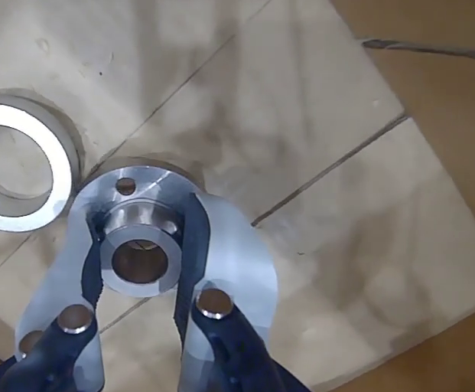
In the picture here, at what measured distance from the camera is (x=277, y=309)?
0.621ft

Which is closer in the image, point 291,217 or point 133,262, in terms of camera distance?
point 133,262

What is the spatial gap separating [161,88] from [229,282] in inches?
3.12

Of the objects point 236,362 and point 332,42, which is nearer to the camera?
point 236,362

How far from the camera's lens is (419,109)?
0.141 m

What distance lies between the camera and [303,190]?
163 millimetres

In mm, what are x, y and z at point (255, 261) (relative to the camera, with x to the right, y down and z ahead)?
(4, 17, 97)

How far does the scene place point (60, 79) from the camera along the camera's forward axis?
12.7 cm

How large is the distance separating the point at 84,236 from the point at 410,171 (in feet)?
0.432

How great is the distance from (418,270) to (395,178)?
0.051m

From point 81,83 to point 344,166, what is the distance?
4.24 inches

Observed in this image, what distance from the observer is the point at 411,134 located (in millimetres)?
159

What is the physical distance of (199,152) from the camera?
14.9 cm

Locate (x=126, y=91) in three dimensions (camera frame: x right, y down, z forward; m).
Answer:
(-0.041, -0.037, 0.133)

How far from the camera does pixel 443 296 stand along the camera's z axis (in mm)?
199

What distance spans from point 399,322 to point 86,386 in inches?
6.70

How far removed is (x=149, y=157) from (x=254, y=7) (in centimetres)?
6.6

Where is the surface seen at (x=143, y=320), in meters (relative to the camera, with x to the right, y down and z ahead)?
(-0.048, 0.065, 0.182)

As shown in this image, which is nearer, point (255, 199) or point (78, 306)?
point (78, 306)

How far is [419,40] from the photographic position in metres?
0.108

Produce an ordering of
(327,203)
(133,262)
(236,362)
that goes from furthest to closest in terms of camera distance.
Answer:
1. (327,203)
2. (133,262)
3. (236,362)

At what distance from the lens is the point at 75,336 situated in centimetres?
7.6

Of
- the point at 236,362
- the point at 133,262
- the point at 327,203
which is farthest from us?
the point at 327,203
